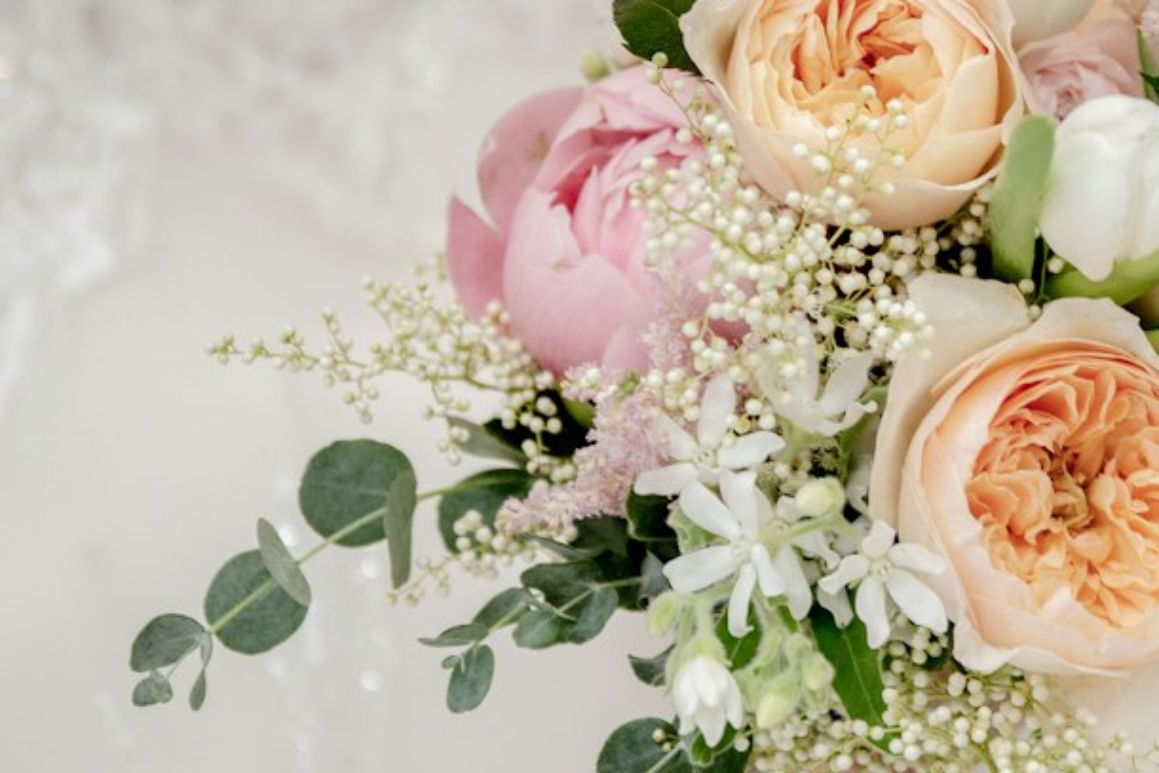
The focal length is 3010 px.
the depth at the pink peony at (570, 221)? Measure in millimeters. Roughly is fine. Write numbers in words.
seven hundred two millimetres

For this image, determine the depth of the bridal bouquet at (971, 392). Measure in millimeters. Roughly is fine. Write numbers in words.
six hundred forty-nine millimetres

